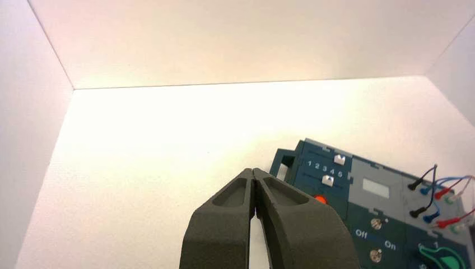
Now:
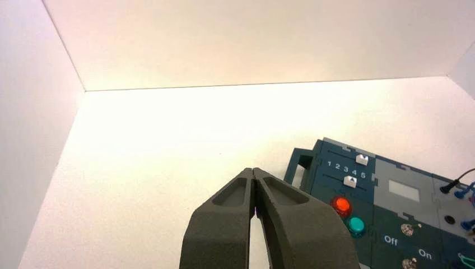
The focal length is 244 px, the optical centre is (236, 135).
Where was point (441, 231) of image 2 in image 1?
[405, 224]
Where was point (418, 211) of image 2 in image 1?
[387, 207]
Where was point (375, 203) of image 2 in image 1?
[349, 200]
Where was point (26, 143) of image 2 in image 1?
[18, 145]
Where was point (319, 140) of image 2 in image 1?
[301, 141]
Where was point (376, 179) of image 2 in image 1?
[351, 177]
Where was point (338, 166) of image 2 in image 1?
[317, 166]
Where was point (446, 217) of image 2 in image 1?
[410, 212]
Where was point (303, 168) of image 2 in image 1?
[286, 168]
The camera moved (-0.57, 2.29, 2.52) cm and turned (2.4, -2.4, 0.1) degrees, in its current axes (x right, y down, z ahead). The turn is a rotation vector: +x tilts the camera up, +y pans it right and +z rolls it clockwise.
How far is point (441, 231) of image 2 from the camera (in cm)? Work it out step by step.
Same point in image 1: (405, 224)
Lens distortion: small
Corrected for the turn = (405, 224) rotated by (-2.4, 2.4, -0.1) degrees = (424, 238)
Parallax in x = 424 - 441 = -17 px
Pixels from centre = 424 - 236 = 188 px
Depth = (focal length * move right - pixels from centre * move ahead) / parallax = (244 * (-0.57) - 188 * 2.52) / (-17) = (-139.08 - 473.76) / (-17) = -612.84 / (-17) = 36.0 cm
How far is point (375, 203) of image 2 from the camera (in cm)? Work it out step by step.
Same point in image 1: (349, 200)
Lens distortion: small
Corrected for the turn = (349, 200) rotated by (-2.4, 2.4, -0.1) degrees = (363, 212)
Parallax in x = 363 - 375 = -12 px
Pixels from centre = 363 - 236 = 127 px
Depth = (focal length * move right - pixels from centre * move ahead) / parallax = (244 * (-0.57) - 127 * 2.52) / (-12) = (-139.08 - 320.04) / (-12) = -459.12 / (-12) = 38.3 cm
